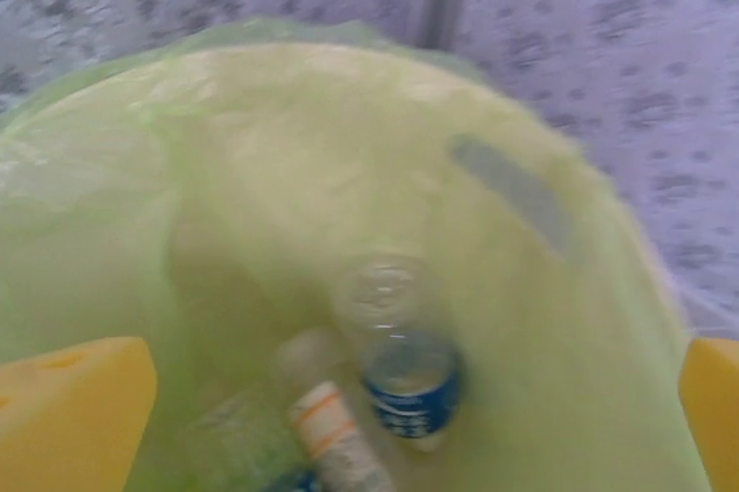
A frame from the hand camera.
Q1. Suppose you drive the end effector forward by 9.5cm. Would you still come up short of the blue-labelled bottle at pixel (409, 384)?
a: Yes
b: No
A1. a

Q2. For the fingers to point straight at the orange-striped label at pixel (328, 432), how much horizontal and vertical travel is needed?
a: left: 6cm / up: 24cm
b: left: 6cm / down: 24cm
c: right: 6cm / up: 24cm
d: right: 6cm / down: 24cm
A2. b

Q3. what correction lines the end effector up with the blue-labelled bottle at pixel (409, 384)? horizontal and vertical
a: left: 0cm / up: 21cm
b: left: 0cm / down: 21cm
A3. b

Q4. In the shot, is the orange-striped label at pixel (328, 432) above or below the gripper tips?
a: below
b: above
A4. a

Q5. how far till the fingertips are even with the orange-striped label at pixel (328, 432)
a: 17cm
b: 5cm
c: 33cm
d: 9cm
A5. a

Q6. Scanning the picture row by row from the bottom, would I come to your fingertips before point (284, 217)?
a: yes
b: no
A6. a

